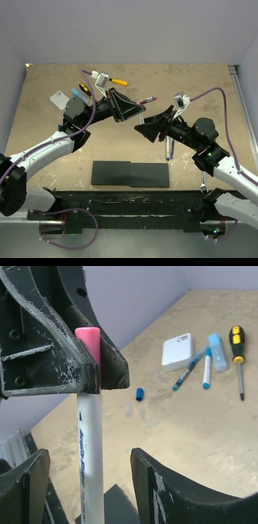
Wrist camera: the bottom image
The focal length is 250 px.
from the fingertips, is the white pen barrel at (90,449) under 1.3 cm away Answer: nope
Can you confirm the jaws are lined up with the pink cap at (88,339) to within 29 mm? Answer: nope
